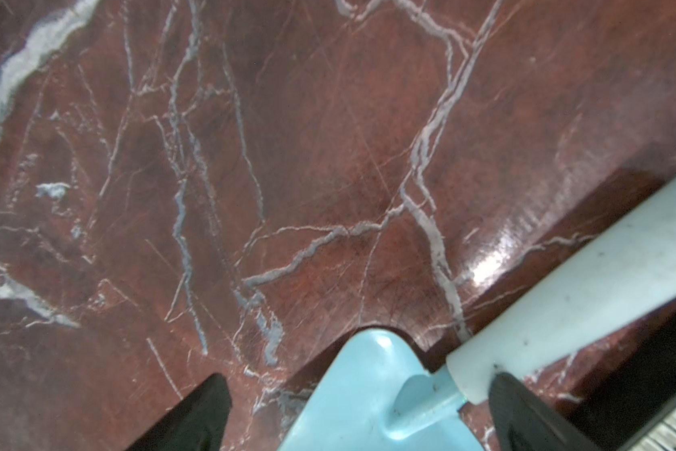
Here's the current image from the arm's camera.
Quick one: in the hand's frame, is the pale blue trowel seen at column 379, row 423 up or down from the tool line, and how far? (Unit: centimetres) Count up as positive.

-3.4

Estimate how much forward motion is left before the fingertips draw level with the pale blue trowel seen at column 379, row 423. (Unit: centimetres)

0.9

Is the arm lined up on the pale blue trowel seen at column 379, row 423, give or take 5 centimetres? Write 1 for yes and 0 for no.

1

